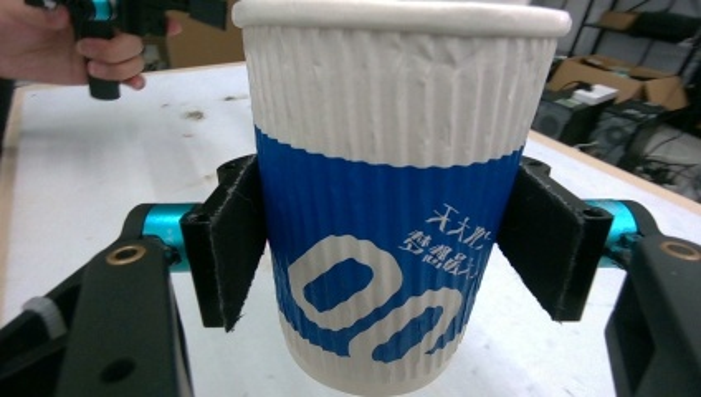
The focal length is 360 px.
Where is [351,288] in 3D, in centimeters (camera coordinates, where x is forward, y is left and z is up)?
(7.5, 0.0, -1.9)

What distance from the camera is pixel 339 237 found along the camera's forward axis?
0.069 meters

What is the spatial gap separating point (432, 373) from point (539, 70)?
7.7 centimetres

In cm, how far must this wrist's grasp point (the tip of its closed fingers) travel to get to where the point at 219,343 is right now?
13.7

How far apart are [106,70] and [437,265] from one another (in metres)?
0.350

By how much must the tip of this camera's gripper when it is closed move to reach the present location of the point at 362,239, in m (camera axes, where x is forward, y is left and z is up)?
(-0.044, 0.007, 0.001)

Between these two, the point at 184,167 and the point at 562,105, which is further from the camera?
the point at 562,105

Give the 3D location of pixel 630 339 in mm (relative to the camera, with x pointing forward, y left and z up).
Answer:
(65, -51, -26)

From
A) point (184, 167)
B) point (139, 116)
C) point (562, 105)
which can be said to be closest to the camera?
point (184, 167)

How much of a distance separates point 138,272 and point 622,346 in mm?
88

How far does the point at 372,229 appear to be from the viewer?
0.067 meters

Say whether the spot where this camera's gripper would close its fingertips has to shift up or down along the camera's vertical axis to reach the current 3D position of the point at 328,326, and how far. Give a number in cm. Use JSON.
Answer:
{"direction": "down", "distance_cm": 2.1}

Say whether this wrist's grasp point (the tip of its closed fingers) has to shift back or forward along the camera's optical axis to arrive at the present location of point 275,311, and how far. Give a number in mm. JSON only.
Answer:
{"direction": "forward", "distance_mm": 103}

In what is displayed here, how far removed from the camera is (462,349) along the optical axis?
0.667 ft

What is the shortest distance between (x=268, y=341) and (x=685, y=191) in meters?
1.878

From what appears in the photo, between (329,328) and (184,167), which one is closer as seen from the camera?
(329,328)

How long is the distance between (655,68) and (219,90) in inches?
122.82

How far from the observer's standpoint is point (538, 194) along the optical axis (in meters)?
0.082

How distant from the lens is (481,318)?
22.1 centimetres

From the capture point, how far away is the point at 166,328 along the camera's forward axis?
0.165 feet

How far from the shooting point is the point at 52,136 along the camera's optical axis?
0.368m

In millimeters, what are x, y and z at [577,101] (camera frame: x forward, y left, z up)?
(1437, -920, 392)

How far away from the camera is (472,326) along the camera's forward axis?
0.710 ft

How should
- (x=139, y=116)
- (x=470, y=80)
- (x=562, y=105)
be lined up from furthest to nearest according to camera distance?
(x=562, y=105) > (x=139, y=116) > (x=470, y=80)

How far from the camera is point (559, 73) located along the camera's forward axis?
231.2 centimetres

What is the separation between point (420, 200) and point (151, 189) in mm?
304

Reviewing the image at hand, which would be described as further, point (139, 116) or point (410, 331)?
point (139, 116)
